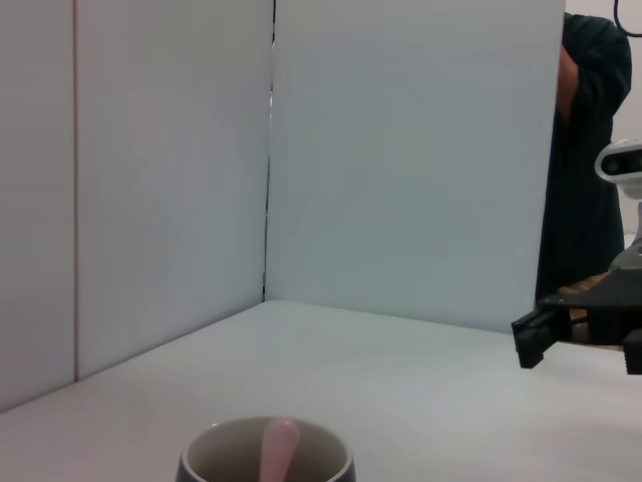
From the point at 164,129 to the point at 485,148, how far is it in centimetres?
42.4

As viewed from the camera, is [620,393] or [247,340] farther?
[247,340]

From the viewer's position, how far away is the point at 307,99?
3.002 ft

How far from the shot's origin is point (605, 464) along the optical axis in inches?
18.58

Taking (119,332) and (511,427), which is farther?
(119,332)

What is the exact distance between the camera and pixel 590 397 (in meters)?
0.612

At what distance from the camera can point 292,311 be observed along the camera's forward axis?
91.0 centimetres

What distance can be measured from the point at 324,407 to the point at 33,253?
0.286 metres

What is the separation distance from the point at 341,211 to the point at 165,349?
1.145ft

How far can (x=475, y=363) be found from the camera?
705 millimetres

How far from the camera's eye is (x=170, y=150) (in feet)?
2.298

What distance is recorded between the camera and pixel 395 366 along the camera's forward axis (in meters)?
0.683

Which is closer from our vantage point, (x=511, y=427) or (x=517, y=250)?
(x=511, y=427)

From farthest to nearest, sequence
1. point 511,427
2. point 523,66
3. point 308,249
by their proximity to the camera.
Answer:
point 308,249, point 523,66, point 511,427

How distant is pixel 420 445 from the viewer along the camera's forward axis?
0.491 meters

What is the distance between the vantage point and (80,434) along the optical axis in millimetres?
490

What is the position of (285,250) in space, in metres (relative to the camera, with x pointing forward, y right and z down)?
(0.972, -0.046, 0.011)

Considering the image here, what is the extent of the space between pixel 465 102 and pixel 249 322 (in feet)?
1.378

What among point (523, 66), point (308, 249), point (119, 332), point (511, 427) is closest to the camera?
point (511, 427)

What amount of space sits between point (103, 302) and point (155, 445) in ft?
0.636

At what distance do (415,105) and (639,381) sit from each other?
1.451 feet

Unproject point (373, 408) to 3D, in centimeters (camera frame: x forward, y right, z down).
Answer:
(56.2, 5.4, 15.1)

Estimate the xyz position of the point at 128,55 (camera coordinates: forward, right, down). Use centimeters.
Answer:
(61.6, -18.5, -18.8)
